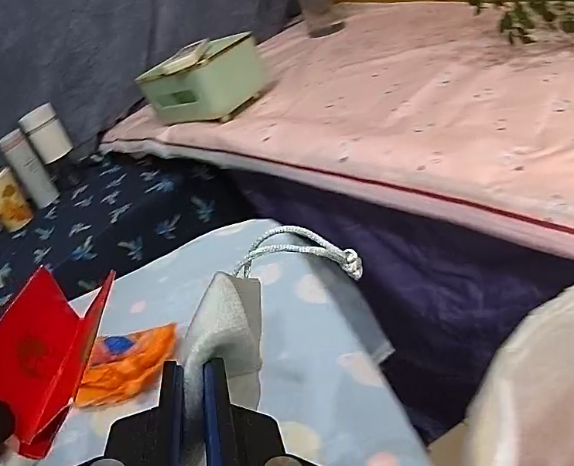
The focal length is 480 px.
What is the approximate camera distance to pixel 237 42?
2.487 feet

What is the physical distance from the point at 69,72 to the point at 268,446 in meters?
1.111

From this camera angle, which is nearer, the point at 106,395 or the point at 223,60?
the point at 106,395

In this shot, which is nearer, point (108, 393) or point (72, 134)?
point (108, 393)

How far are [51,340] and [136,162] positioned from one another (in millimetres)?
872

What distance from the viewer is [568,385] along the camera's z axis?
0.324 m

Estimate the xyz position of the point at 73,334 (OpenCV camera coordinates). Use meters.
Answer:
(-0.101, 0.049, 0.210)

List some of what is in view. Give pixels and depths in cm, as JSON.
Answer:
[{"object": "grey face mask", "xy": [230, 324], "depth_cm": 13.0}]

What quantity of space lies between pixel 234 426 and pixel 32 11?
110.3 cm

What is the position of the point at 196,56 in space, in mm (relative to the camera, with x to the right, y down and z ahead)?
(-135, -282, 715)

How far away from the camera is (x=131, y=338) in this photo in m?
0.443

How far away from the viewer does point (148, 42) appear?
3.527 feet

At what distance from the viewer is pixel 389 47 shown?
0.849 meters

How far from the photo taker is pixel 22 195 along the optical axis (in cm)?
95.9

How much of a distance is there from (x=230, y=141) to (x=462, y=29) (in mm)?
500

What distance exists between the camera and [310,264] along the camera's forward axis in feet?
1.569

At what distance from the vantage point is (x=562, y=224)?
0.344 metres

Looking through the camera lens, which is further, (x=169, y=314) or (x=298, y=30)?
(x=298, y=30)
